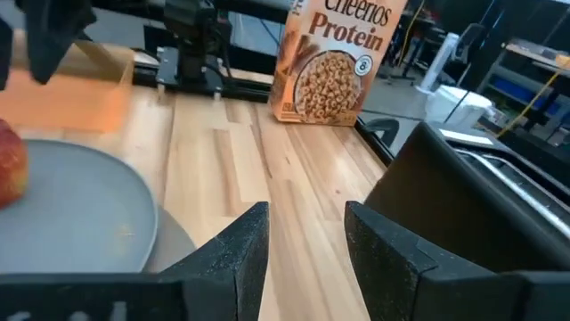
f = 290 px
**Question:** If I wanted my jaws lined up with the apple at column 19, row 172, how far would I slide sideways (centimeters)? Say it as you would aloud.
**Answer:** Left by twenty-five centimetres

